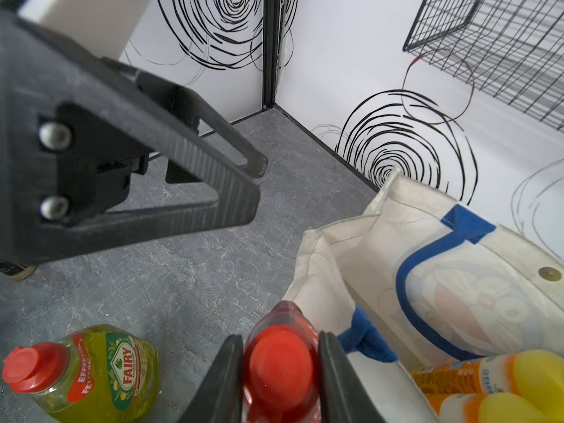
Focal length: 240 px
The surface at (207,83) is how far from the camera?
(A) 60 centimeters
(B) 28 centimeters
A

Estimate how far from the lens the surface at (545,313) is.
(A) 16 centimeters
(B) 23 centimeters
B

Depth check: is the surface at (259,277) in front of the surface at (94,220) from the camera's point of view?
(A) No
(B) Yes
A

